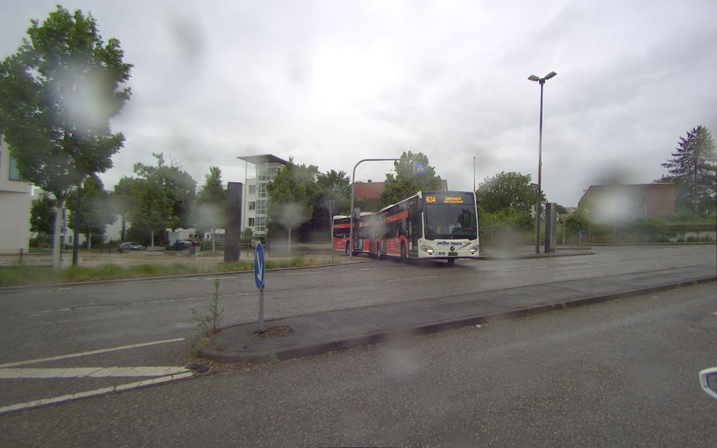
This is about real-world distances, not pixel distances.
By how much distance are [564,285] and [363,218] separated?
18.3 metres

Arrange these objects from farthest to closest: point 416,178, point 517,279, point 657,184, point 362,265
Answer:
point 657,184, point 416,178, point 362,265, point 517,279

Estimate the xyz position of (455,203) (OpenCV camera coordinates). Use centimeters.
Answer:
(381, -90, 1496)

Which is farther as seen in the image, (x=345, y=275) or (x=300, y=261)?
(x=300, y=261)

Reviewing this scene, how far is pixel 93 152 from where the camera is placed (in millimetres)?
11569

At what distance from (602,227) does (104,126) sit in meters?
45.6

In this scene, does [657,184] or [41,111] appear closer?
[41,111]

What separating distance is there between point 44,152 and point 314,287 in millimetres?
8967

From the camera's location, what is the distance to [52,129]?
38.0 feet

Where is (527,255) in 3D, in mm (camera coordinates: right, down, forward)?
(8827, 1455, 19507)

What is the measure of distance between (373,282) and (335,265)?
196 inches

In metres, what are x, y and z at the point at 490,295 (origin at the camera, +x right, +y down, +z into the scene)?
(2.52, 1.29, 7.20)

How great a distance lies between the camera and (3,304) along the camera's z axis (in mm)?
6816

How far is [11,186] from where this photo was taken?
37854mm

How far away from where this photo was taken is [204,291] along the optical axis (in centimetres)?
850

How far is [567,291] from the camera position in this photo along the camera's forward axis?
766cm

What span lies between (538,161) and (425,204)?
10.7 meters

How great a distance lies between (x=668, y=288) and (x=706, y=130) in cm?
7846

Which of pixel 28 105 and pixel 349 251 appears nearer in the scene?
pixel 28 105

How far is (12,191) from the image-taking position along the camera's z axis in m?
38.2

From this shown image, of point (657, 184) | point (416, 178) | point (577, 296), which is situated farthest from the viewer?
point (657, 184)

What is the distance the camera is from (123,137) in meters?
12.4

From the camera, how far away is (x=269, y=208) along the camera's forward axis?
1186 inches
